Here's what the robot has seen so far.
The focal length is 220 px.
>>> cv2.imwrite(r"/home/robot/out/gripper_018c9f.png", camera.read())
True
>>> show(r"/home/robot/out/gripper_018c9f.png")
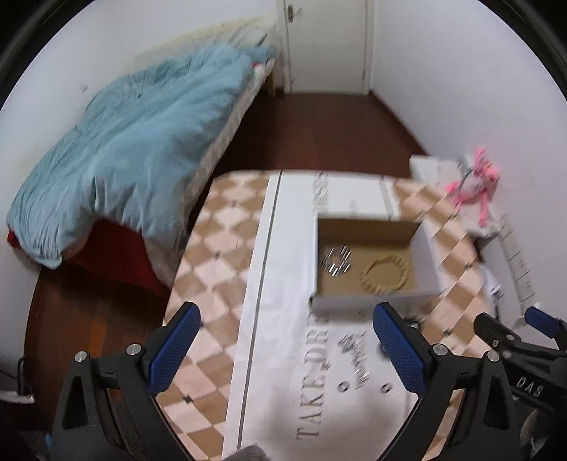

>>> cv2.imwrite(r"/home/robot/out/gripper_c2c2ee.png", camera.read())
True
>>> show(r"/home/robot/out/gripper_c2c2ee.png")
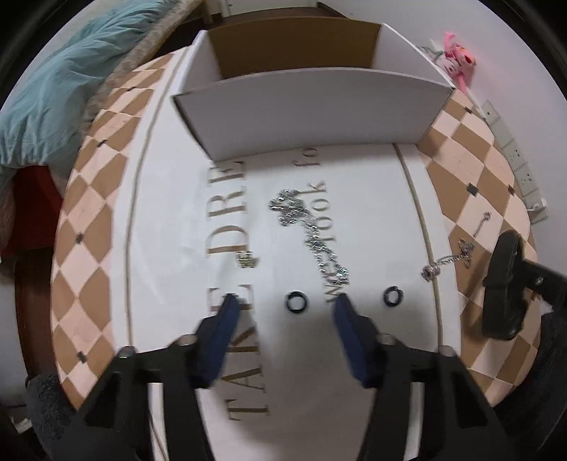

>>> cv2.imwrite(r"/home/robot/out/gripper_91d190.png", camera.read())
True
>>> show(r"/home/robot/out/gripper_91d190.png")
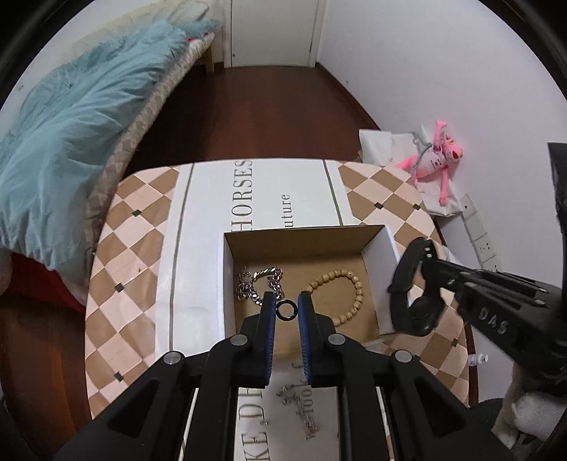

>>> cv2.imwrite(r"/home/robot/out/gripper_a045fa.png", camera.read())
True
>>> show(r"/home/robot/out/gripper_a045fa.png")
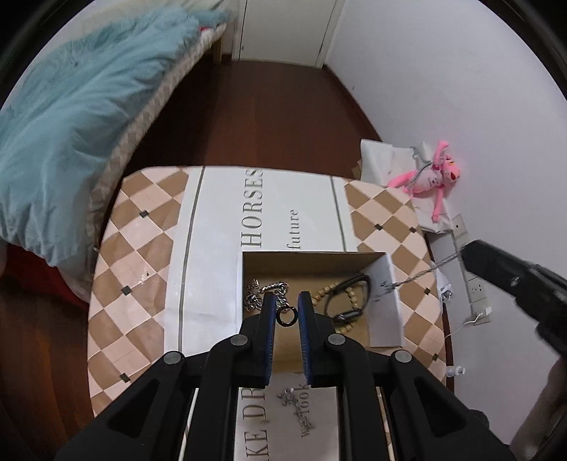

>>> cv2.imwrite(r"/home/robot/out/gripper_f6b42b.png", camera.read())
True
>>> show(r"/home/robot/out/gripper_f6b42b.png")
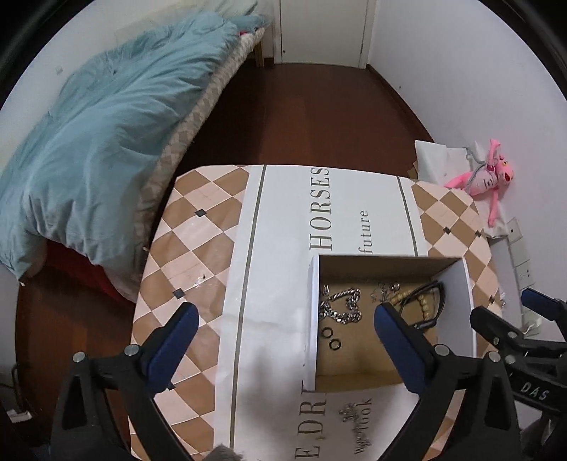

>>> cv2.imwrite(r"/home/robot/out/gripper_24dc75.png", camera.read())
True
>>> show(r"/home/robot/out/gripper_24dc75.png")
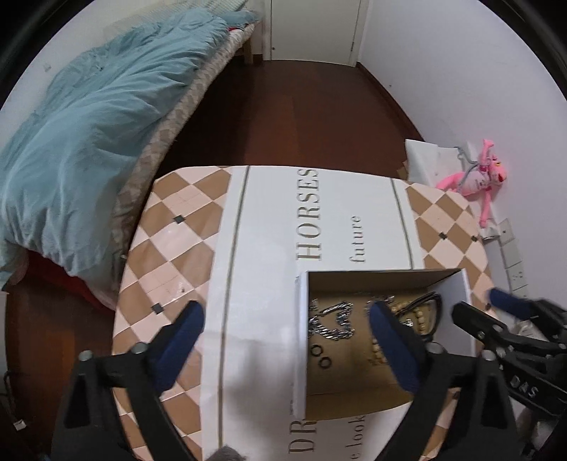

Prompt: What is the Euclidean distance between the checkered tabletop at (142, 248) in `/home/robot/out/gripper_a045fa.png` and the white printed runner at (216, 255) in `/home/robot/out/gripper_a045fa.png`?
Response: 11.2 cm.

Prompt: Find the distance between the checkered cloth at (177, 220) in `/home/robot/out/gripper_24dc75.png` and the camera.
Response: 26.3 cm.

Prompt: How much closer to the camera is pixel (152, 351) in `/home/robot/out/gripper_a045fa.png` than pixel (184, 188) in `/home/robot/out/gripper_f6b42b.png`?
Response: 11.3 cm.

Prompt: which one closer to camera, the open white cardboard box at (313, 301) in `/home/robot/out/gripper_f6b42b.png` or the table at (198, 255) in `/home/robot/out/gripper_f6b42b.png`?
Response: The open white cardboard box.

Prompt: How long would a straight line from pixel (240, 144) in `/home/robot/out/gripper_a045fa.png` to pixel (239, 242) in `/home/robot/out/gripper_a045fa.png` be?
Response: 86.0 cm.

